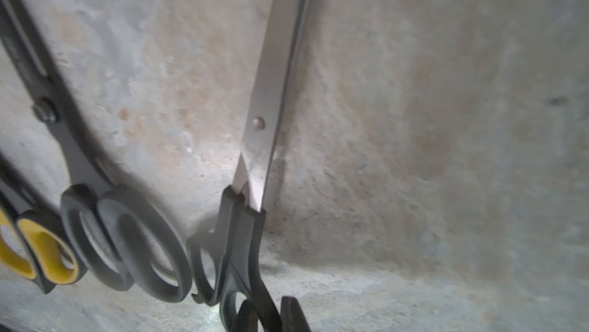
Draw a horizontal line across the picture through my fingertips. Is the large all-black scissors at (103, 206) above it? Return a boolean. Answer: true
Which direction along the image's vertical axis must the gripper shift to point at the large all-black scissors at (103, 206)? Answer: up
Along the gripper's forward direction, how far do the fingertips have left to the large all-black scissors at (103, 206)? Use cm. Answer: 3
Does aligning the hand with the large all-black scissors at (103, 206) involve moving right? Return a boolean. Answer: false
